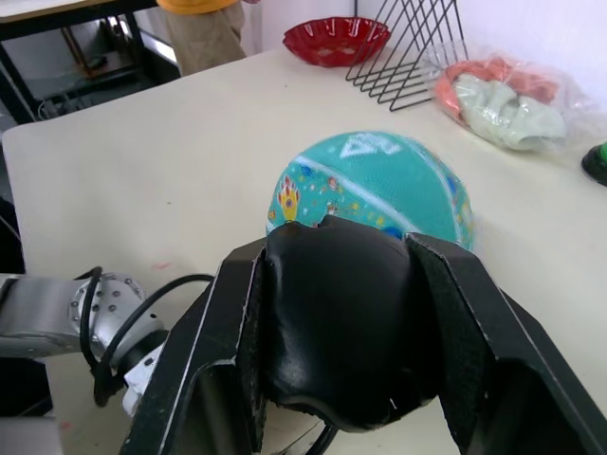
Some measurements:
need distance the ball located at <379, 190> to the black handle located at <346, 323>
About 214 mm
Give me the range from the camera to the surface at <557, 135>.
About 499 mm
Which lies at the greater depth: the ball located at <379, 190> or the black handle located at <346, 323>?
The ball
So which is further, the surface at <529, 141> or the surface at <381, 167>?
The surface at <529, 141>
